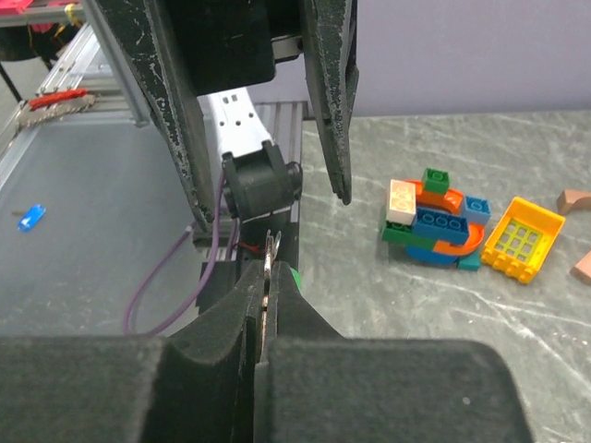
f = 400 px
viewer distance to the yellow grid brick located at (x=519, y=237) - 0.532 metres.
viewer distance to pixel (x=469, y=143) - 0.655 metres.
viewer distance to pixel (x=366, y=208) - 0.586 metres.
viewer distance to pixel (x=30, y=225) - 0.595 metres.
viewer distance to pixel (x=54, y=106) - 0.785 metres.
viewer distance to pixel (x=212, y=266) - 0.526 metres.
